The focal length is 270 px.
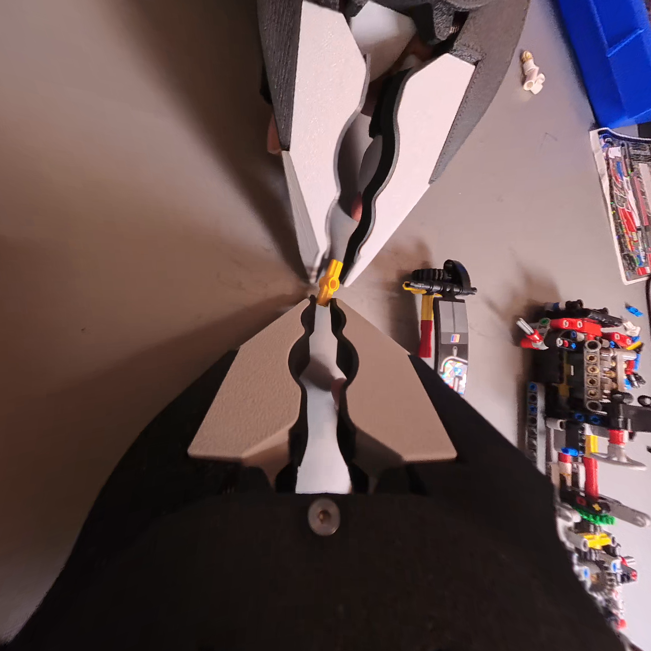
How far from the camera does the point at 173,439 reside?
0.067m

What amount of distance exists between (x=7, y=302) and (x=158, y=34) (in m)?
0.149

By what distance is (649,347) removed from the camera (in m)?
0.282

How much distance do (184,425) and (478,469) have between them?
7.1 centimetres

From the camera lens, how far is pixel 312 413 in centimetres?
15.0

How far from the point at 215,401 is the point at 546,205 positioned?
0.310m

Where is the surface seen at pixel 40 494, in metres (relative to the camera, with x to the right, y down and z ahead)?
(-0.112, 0.066, 0.107)

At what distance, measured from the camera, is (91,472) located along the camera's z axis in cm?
11.3

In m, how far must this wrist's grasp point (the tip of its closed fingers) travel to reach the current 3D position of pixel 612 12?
0.376

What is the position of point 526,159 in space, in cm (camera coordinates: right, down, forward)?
(17.6, -14.6, 24.0)

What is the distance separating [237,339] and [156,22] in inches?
6.59

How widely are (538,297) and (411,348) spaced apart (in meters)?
0.137

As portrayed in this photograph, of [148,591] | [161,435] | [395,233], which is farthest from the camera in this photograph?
[395,233]

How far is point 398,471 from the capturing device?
2.36 inches

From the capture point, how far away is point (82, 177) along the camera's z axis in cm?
12.2

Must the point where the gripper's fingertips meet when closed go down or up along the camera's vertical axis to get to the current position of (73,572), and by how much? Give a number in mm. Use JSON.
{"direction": "down", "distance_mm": 56}

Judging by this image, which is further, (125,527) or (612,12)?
(612,12)

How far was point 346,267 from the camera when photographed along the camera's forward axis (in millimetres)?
147

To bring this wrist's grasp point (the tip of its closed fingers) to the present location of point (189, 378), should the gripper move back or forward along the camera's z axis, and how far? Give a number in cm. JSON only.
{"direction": "back", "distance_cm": 2.3}

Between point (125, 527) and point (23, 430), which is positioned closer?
point (125, 527)

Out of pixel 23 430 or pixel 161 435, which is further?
pixel 23 430

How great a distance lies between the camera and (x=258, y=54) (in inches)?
6.24

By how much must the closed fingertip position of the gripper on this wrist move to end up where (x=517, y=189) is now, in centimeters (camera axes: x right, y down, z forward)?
(16.2, -10.0, 7.8)

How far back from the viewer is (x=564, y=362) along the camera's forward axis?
20.8 cm

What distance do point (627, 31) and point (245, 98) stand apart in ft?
1.132

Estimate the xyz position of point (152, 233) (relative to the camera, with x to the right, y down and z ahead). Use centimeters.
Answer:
(-8.3, -4.4, 13.0)

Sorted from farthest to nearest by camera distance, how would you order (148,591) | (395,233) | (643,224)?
1. (643,224)
2. (395,233)
3. (148,591)
